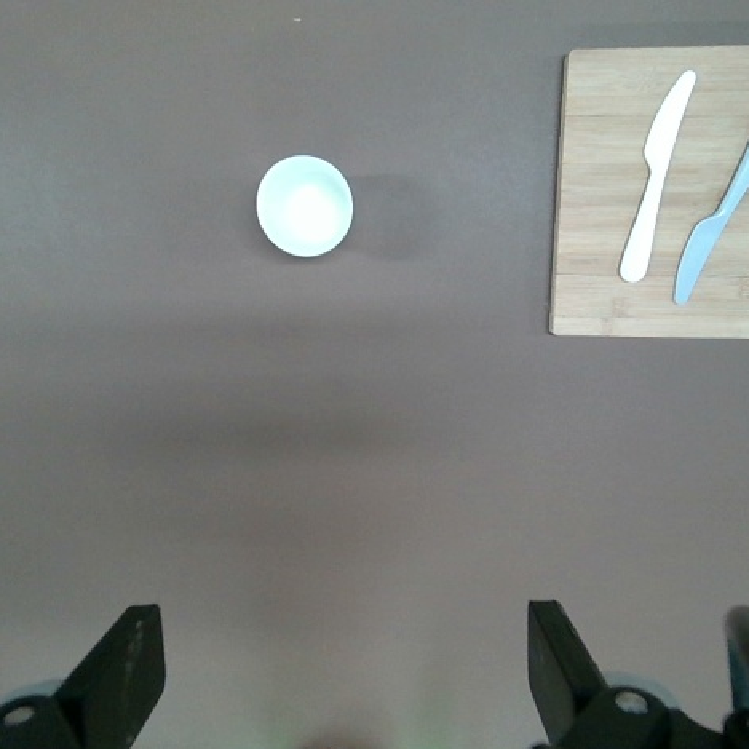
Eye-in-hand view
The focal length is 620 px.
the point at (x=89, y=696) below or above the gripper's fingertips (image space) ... below
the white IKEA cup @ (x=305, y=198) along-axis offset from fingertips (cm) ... 36.0
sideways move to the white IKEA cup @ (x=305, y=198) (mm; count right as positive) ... -51
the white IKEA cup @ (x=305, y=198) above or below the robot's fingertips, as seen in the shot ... above
